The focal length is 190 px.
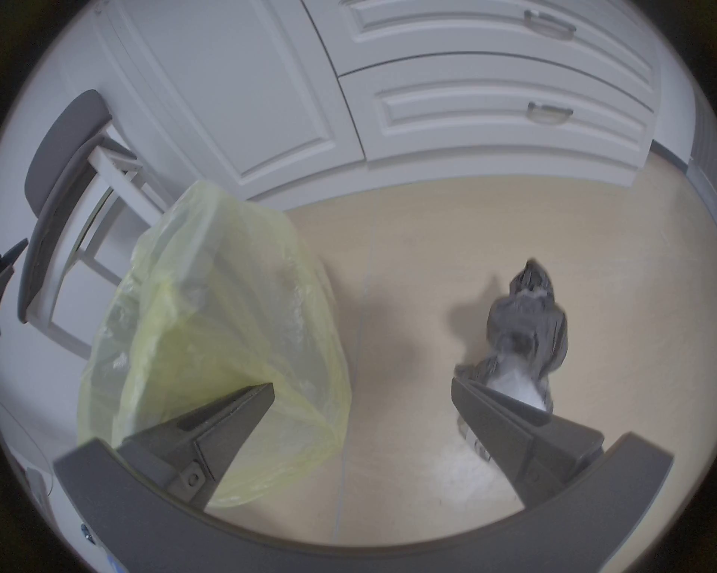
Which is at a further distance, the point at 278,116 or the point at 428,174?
the point at 428,174

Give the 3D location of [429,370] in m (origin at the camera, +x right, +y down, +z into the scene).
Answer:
(0.091, 0.107, 0.227)

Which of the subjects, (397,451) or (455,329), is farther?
(455,329)

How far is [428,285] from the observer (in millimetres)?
286

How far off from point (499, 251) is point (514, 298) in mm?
170

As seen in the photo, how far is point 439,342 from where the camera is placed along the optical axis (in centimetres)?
24.1

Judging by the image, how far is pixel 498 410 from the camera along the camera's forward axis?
5.4cm

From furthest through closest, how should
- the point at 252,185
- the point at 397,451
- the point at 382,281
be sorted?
the point at 252,185 > the point at 382,281 > the point at 397,451

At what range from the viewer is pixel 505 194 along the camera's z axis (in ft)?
1.06

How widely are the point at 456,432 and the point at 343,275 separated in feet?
0.95

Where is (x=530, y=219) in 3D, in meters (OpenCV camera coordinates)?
(0.322, -0.124, 0.276)

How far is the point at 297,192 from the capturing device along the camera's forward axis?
48.5cm

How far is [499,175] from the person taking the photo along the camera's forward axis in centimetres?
35.3

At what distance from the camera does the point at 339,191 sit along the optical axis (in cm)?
47.5

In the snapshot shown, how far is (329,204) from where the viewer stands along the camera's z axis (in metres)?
0.48

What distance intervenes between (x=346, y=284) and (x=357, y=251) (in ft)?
0.23

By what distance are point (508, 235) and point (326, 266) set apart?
1.110ft

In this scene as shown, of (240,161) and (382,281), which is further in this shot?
(240,161)

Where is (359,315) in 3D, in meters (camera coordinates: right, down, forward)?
(0.002, 0.045, 0.300)

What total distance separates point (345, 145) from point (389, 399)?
46.8 centimetres

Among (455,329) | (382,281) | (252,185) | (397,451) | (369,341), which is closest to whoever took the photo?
(397,451)

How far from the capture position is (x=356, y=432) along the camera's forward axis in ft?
0.70

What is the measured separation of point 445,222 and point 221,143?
0.55 m
